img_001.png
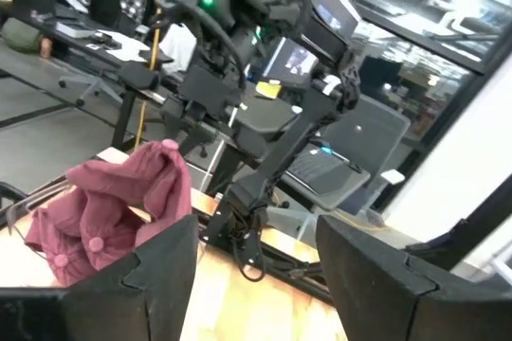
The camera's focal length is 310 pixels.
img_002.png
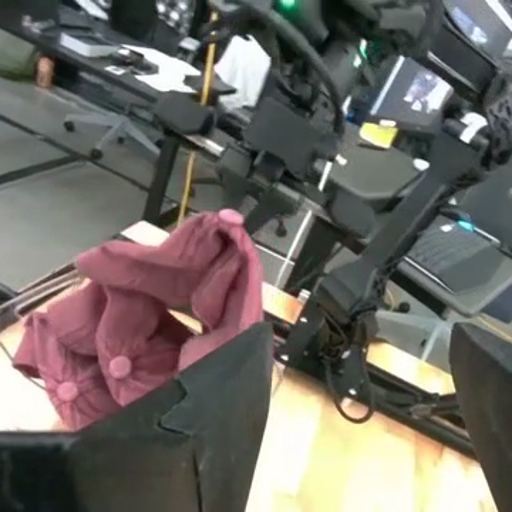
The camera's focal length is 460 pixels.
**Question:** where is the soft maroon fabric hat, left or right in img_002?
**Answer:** left

